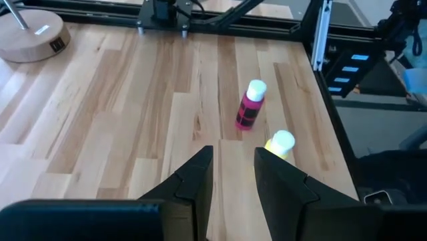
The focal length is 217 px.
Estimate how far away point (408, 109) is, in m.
1.670
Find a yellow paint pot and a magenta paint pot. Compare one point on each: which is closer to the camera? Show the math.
Yellow paint pot: pixel (280, 142), depth ≈ 27.2 cm
Magenta paint pot: pixel (252, 108), depth ≈ 34.1 cm
Comparison: 27.2 < 34.1
Closer to the camera: yellow paint pot
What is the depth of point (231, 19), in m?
0.521
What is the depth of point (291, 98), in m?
0.451
